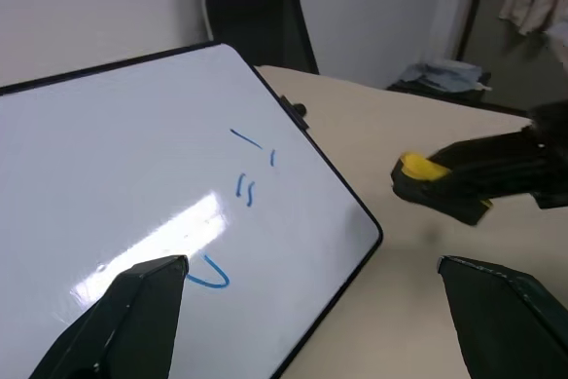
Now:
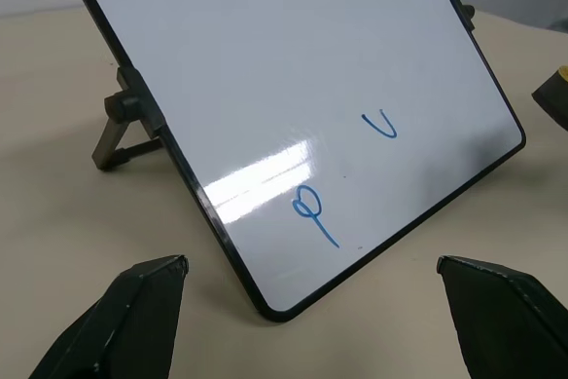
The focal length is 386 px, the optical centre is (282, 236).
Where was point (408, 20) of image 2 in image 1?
[231, 139]
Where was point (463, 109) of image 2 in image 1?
[310, 221]
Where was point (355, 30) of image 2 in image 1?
[165, 167]
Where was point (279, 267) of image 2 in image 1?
out of view
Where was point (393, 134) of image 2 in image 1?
[226, 281]
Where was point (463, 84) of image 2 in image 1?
[306, 192]
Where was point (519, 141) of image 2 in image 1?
[377, 237]
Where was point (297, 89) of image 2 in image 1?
[85, 266]
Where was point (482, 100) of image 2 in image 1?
[330, 204]
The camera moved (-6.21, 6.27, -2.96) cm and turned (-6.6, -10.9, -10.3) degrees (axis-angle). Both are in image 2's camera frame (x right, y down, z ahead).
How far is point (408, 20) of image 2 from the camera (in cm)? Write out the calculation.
In image 1: (231, 139)
Lens distortion: small
Without the rotation = (231, 139) rotated by (6.6, 10.9, 10.3) degrees = (327, 89)
Disparity in x = 327 - 408 = -81 px
Pixels from centre = 327 - 282 = 45 px
Depth = (focal length · move right - pixels from centre · move ahead) / disparity = (386 · (-6.21) - 45 · (-2.96)) / (-81) = (-2397.06 - (-133.2)) / (-81) = -2263.86 / (-81) = 27.9 cm
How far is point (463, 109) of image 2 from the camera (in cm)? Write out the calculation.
In image 1: (310, 221)
Lens distortion: small
Without the rotation = (310, 221) rotated by (6.6, 10.9, 10.3) degrees = (393, 187)
Disparity in y = 187 - 109 = 78 px
Pixels from centre = 187 - 236 = -49 px
Depth = (focal length · move down - pixels from centre · move ahead) / disparity = (386 · 6.27 - (-49) · (-2.96)) / 78 = (2420.22 - 145.04) / 78 = 2275.18 / 78 = 29.2 cm
